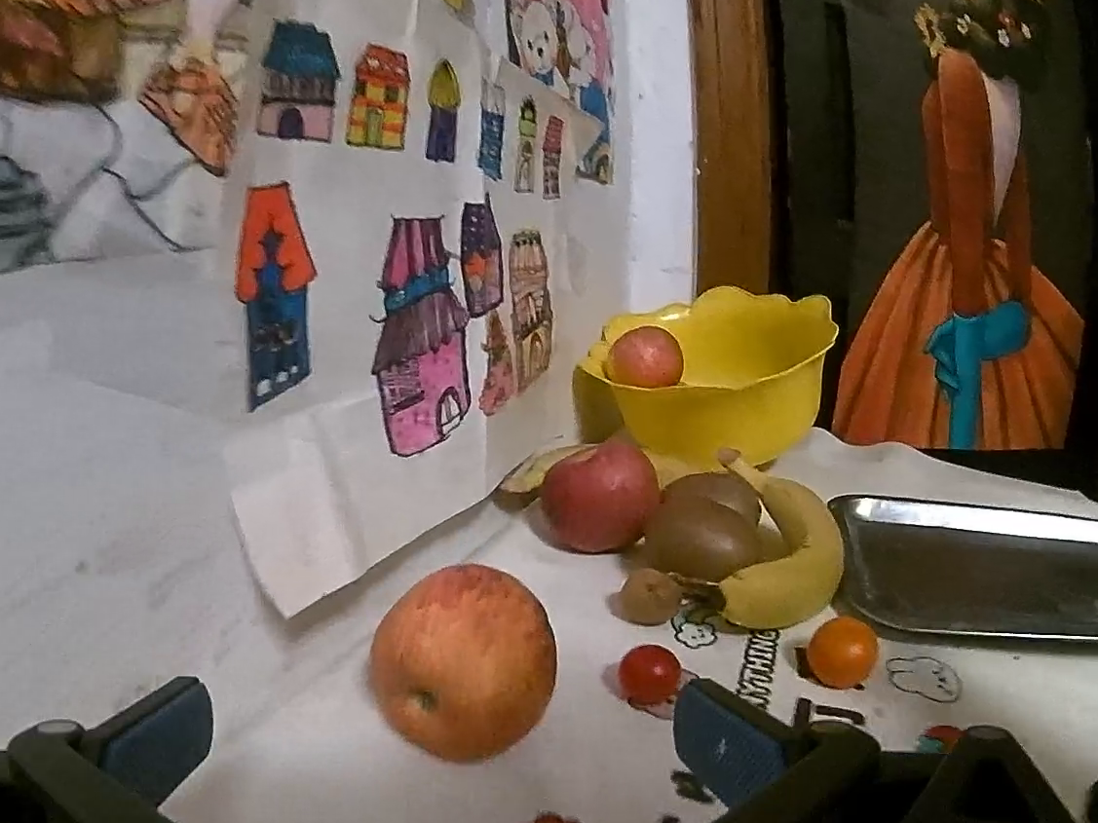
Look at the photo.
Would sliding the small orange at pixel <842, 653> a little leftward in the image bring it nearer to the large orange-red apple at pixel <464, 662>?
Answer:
yes
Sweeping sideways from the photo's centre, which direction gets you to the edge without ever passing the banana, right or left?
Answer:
left
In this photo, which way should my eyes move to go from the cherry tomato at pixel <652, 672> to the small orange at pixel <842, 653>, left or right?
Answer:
right
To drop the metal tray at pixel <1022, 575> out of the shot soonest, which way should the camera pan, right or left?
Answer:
left
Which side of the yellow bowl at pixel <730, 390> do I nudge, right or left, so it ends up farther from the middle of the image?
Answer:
left
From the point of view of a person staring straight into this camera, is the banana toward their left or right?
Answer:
left
